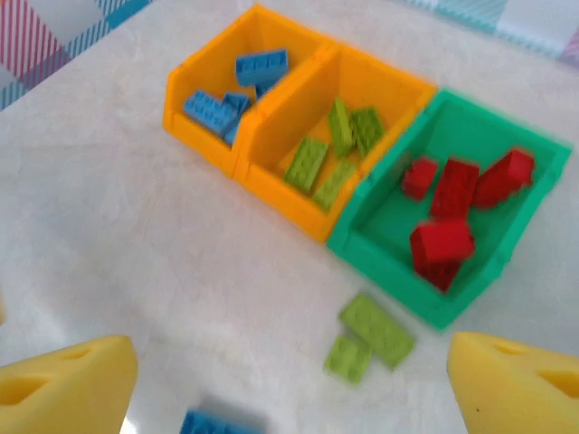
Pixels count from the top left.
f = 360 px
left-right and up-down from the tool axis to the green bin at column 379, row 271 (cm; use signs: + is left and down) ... (-7.7, 9.9)
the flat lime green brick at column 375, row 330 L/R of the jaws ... right
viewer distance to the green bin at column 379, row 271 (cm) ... 29.8
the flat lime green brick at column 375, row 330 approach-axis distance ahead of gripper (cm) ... 16.7
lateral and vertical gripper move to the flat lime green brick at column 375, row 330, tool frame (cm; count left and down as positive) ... (-7.7, 15.2)
